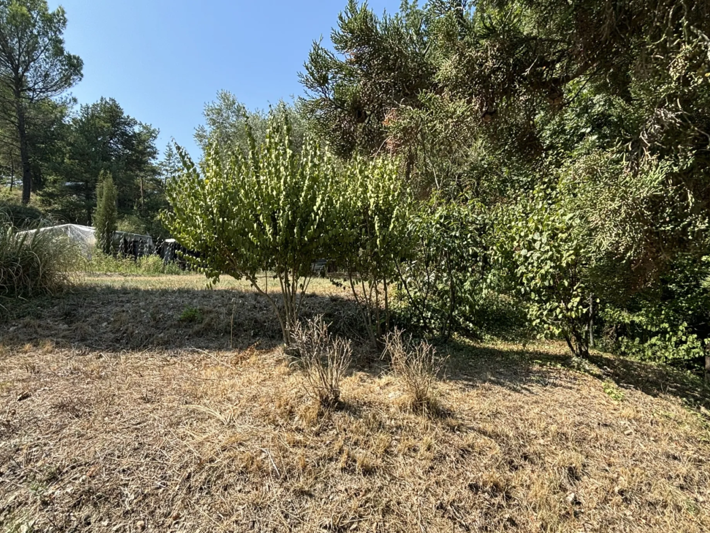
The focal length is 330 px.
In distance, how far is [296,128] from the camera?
51.9 feet

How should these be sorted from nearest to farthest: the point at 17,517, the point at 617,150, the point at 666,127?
the point at 17,517 < the point at 666,127 < the point at 617,150

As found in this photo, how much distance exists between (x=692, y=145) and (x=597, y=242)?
3.02 ft

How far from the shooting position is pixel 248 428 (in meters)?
2.27

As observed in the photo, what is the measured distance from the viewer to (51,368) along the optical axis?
300 centimetres

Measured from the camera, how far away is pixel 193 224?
10.6 feet

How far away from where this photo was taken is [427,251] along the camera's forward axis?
4.44 metres

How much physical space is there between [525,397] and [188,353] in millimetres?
3461

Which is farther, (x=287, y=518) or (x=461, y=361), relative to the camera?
(x=461, y=361)

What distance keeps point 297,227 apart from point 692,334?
599cm

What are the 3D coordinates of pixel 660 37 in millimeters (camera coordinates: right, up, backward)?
(2288, 1713, -2446)

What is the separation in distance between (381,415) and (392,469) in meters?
0.49

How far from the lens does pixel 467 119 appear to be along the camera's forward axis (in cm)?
355

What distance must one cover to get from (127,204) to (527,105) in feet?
102

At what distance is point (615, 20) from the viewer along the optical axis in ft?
8.09

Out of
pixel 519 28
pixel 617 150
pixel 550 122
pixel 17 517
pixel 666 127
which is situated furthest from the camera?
pixel 550 122

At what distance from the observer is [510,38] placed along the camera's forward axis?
3.18 metres

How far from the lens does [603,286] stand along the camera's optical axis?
330cm

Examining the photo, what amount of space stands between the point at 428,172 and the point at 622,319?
4.90 metres

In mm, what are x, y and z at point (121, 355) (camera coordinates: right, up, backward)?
(-2442, -927, -3431)

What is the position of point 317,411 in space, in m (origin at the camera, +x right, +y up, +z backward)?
(-0.28, -1.07, -2.43)

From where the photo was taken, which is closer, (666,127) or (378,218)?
(666,127)
